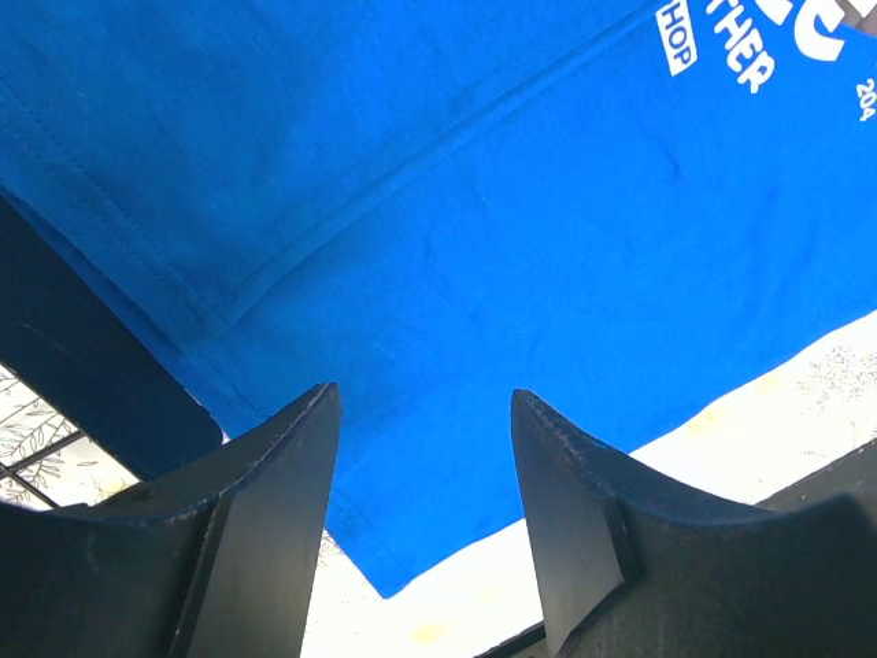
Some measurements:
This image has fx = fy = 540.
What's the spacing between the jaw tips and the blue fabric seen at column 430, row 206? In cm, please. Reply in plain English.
It measures 8.8 cm.

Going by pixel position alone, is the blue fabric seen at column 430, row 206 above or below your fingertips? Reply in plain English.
In the image, the blue fabric seen at column 430, row 206 is above the fingertips.

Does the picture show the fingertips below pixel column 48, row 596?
No.

